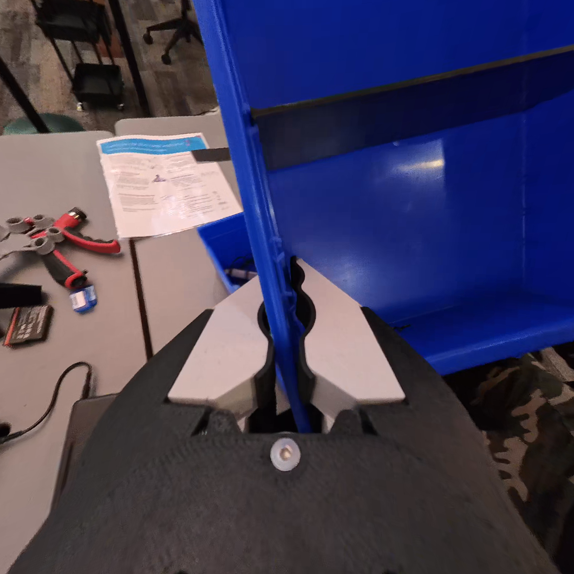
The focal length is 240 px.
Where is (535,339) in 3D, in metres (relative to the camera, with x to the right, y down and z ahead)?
(0.156, 0.033, 0.152)

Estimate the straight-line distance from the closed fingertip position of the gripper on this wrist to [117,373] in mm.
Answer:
325

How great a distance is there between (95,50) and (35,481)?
2046mm

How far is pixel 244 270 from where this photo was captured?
42.1 cm

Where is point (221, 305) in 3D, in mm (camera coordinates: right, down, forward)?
(-26, 7, 97)

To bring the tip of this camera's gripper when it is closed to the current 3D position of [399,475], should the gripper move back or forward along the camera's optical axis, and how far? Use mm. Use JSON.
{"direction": "back", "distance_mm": 106}

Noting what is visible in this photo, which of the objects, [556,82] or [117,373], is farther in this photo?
[117,373]

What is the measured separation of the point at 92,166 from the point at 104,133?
0.114 m

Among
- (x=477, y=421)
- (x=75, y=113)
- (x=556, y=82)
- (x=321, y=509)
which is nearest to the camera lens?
(x=321, y=509)

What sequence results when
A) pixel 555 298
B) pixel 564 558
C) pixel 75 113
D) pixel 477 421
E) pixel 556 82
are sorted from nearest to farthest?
pixel 556 82 < pixel 555 298 < pixel 564 558 < pixel 477 421 < pixel 75 113

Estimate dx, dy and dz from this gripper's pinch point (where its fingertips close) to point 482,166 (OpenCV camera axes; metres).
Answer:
(0.141, -0.072, 0.023)

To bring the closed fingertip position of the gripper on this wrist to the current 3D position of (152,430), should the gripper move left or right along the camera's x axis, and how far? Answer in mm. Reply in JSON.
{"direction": "left", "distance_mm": 32}

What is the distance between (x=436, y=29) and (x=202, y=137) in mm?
554

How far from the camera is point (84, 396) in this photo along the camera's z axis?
0.303 meters

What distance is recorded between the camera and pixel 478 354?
0.149 m

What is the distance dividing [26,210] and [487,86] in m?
0.636

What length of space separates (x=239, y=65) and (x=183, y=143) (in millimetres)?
503

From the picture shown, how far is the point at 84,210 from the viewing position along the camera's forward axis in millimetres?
444

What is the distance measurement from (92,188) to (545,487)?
0.888 m

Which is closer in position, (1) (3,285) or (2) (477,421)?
(1) (3,285)

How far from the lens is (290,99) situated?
0.489ft

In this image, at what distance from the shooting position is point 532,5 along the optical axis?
150mm

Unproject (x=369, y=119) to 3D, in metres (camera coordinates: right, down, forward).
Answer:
(0.044, -0.090, 0.129)

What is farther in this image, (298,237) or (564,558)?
(564,558)

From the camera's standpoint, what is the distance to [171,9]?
2598 millimetres

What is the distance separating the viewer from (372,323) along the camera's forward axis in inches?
3.44

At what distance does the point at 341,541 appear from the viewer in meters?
0.039
